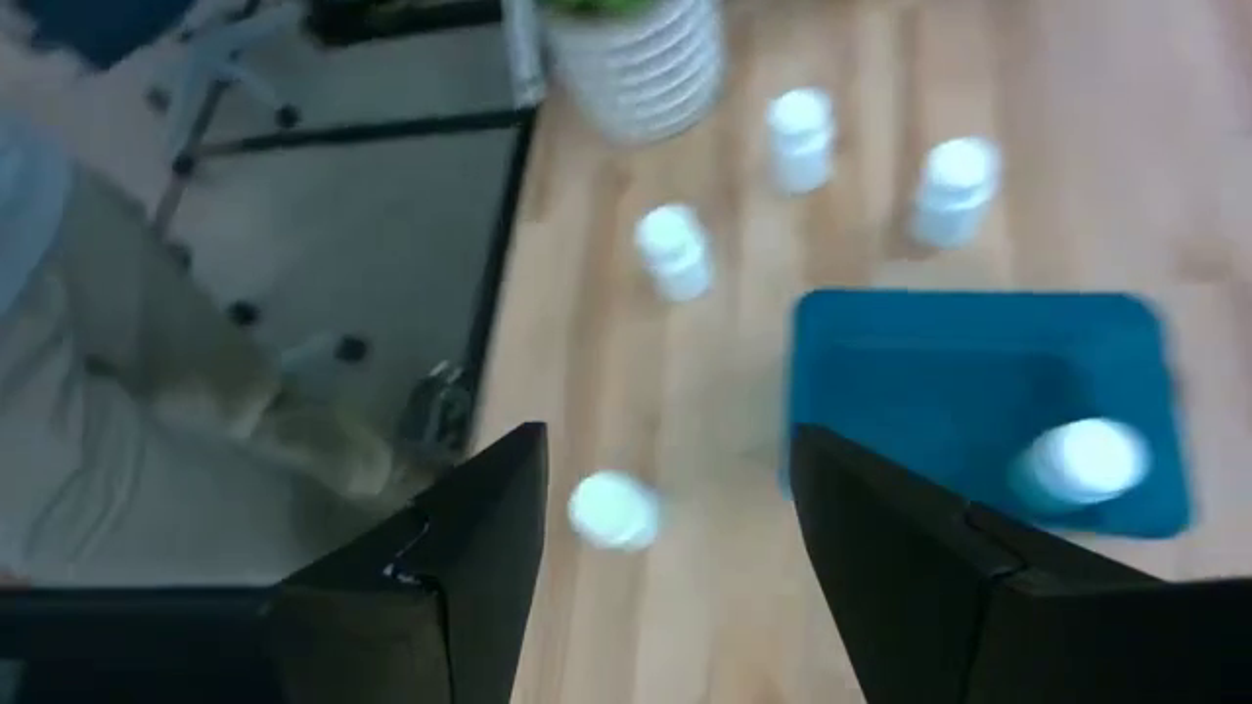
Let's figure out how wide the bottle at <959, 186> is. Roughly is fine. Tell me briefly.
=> A gripper closing on the bottle at <959, 186> needs an opening of about 42 millimetres.
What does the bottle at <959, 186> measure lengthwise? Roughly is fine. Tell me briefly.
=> The estimated length of the bottle at <959, 186> is 73 millimetres.
